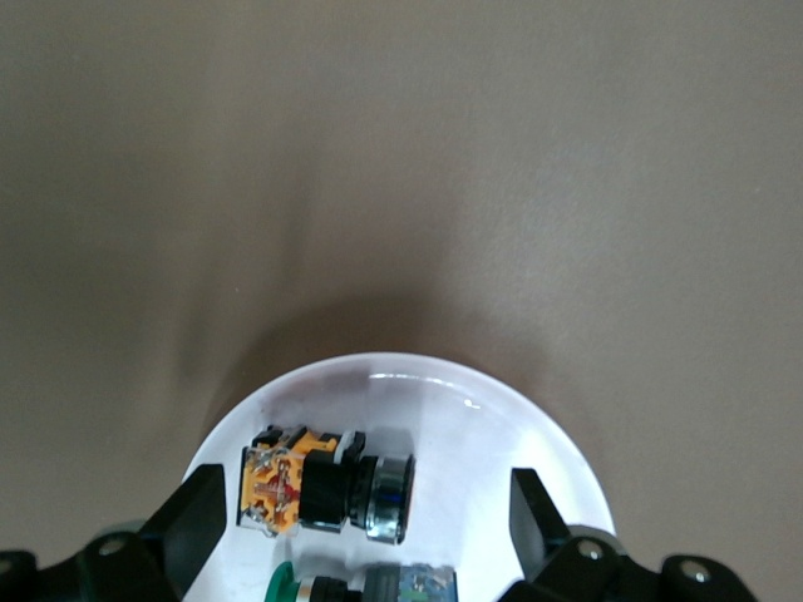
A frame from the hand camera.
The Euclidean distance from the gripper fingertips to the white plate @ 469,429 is 5.6cm.
